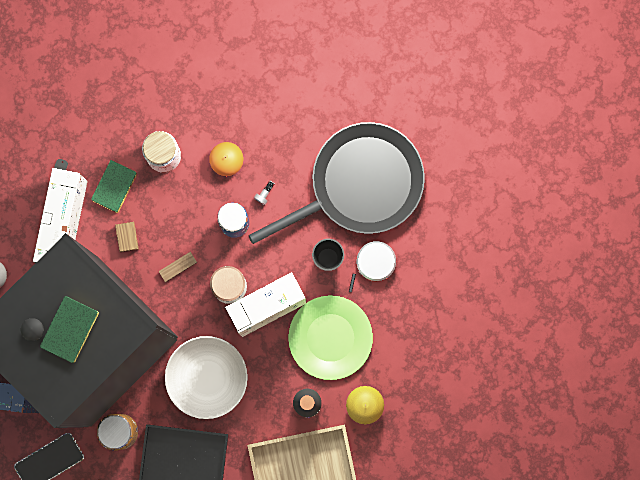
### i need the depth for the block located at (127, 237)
Its depth is about 459 cm.

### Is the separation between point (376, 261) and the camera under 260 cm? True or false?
false

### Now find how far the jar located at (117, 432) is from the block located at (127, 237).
Straight line: 43 cm.

